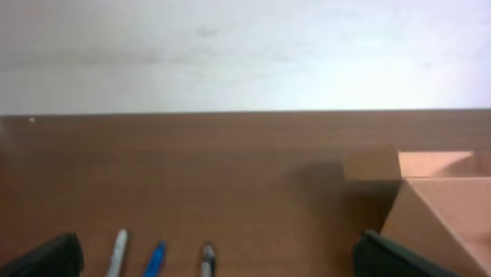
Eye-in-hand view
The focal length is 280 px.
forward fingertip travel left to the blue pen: 15.2 cm.
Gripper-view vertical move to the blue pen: Down.
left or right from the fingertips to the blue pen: Left.
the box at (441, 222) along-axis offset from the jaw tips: 10.7 cm.
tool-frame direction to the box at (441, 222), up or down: Down.
